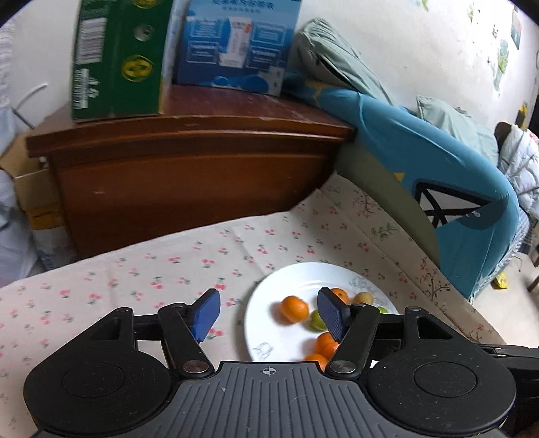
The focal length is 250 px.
Input: Give your best guess for how wide the blurred orange is.
Output: 33 millimeters
Input: What is the distance between the camera and the blue box?
Output: 408 millimeters
Input: Tell me the distance from the viewpoint to the green carton.
Output: 181 millimeters
Input: Need the farther of the brown wooden cabinet and the blurred orange from the camera.
Output: The brown wooden cabinet
Input: What distance separates the plate from the camera?
Output: 294 millimeters
